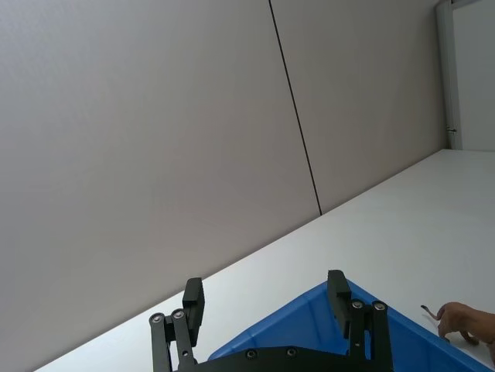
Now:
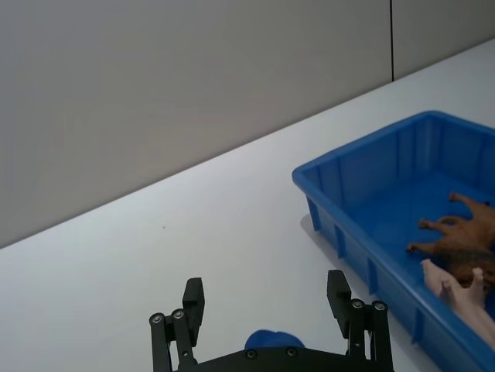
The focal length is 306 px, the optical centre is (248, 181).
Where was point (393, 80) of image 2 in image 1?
[320, 213]
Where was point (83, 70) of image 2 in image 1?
[5, 245]
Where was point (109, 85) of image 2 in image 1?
[33, 255]
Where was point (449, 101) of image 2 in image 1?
[367, 240]
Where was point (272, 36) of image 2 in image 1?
[202, 191]
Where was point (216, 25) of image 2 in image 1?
[147, 188]
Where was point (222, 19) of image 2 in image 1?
[152, 183]
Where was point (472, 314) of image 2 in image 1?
out of view
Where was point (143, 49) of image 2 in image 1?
[72, 217]
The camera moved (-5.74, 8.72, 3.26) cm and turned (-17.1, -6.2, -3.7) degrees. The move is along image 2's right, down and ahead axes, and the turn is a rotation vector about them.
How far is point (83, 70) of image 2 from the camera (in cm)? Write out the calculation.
Match in image 1: (5, 245)
Lens distortion: small
Without the rotation = (5, 245) rotated by (17.1, 6.2, 3.7) degrees = (56, 138)
Disparity in y = 138 - 70 = 68 px
Pixels from centre = 138 - 181 = -43 px
Depth = (focal length * move down - pixels from centre * move ahead) / disparity = (306 * 8.72 - (-43) * 3.26) / 68 = (2668.32 - (-140.18)) / 68 = 2808.5 / 68 = 41.3 cm
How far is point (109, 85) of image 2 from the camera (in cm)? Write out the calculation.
Match in image 1: (33, 255)
Lens distortion: small
Without the rotation = (33, 255) rotated by (17.1, 6.2, 3.7) degrees = (82, 149)
Disparity in y = 149 - 85 = 64 px
Pixels from centre = 149 - 181 = -32 px
Depth = (focal length * move down - pixels from centre * move ahead) / disparity = (306 * 8.72 - (-32) * 3.26) / 64 = (2668.32 - (-104.32)) / 64 = 2772.64 / 64 = 43.3 cm
